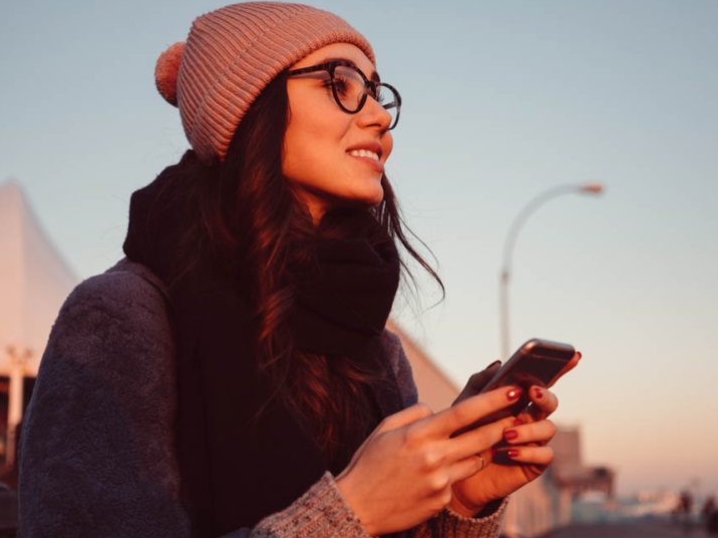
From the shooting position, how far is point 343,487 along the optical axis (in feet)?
5.07

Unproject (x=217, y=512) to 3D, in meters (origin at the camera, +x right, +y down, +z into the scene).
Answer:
(-0.25, 0.43, 1.76)

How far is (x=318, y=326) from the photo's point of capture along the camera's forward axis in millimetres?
2029

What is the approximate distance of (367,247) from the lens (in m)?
2.11

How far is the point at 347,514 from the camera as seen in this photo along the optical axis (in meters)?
1.52

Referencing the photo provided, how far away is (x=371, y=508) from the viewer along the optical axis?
152 centimetres

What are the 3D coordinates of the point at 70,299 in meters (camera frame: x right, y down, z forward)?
(-0.54, 0.06, 1.85)

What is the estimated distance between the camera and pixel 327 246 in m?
2.05

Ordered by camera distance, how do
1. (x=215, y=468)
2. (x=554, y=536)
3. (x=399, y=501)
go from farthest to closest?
1. (x=554, y=536)
2. (x=215, y=468)
3. (x=399, y=501)

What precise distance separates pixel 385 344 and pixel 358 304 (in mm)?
485

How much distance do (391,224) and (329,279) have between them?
64 cm

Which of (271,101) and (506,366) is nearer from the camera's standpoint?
(506,366)

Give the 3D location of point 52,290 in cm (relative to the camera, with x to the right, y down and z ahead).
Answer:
(-1027, 71, 3334)

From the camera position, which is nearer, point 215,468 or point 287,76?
point 215,468

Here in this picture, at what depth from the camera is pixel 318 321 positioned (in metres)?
2.03

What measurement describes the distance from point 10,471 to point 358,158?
510 cm

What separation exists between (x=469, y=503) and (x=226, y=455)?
1.72ft

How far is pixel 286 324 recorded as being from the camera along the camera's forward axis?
1997 mm

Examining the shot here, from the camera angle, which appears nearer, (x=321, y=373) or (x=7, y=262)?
(x=321, y=373)

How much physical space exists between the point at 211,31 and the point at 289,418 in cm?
95

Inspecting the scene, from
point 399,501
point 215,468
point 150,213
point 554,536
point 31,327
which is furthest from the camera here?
point 554,536

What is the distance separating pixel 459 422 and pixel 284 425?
1.51 ft

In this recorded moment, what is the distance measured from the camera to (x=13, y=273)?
1258 inches
